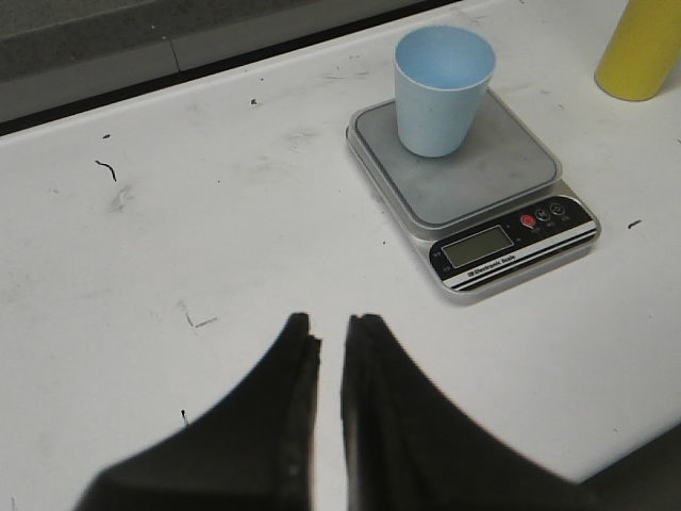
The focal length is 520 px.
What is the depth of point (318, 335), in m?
0.392
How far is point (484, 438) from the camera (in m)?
0.074
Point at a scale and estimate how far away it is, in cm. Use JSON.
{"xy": [487, 213], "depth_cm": 41.8}
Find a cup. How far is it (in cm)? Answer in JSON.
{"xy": [445, 63], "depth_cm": 42.3}
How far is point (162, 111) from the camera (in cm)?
53.2
